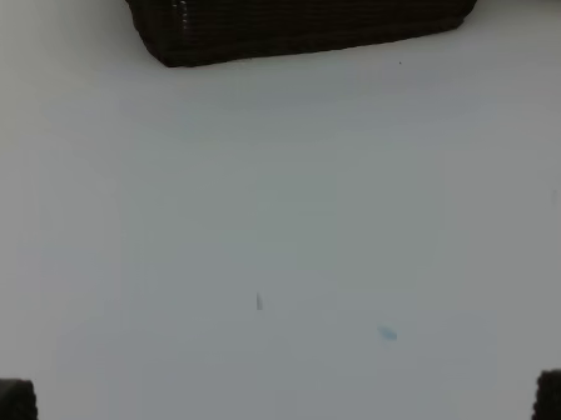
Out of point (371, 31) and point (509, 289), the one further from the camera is point (371, 31).
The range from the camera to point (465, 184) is 53.3 cm.
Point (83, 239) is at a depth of 48.2 cm.
